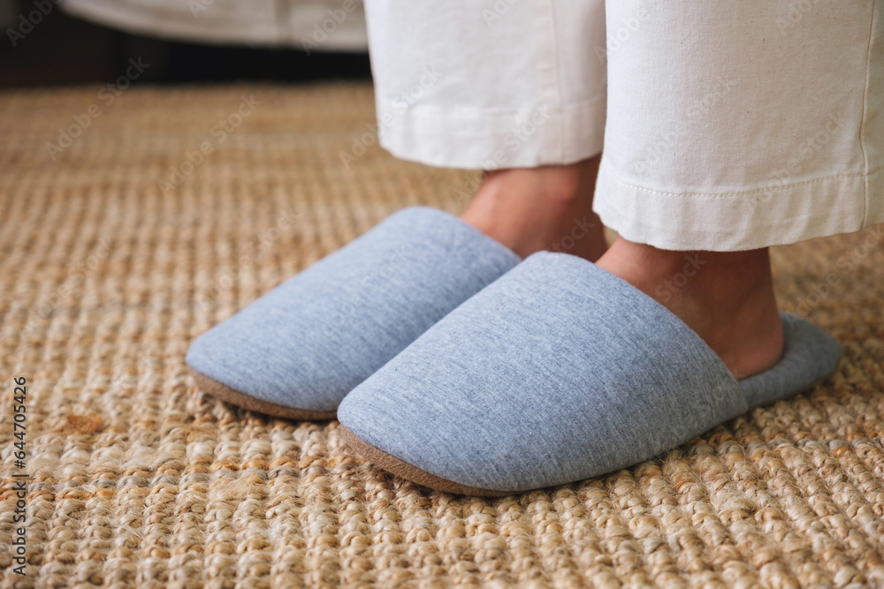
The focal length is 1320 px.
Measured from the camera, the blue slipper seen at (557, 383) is 619 mm away.
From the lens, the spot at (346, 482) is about 642 mm away.
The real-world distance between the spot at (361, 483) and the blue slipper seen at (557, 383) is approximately 109 mm.
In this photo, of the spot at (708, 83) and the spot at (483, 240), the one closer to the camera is the spot at (708, 83).
